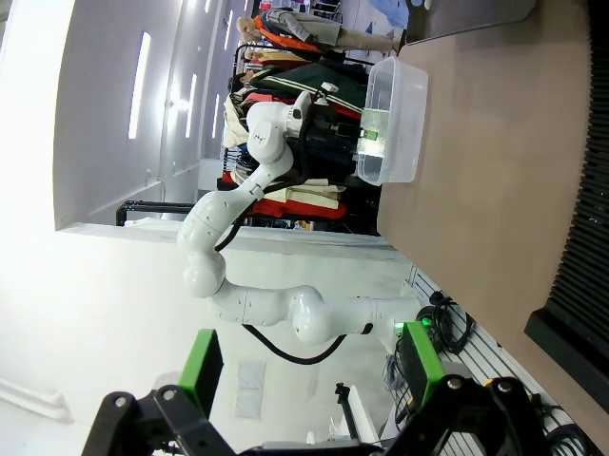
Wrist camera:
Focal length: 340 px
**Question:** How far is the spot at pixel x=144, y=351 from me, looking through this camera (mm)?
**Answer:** 2158 mm

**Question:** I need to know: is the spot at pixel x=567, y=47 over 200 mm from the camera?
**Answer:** yes

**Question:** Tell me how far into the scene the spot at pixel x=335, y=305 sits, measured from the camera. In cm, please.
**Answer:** 98.3 cm

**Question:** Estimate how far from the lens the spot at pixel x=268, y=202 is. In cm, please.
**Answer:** 214.5 cm

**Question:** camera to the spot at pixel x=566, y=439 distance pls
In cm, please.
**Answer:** 36.5 cm

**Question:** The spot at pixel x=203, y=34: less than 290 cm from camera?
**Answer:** no

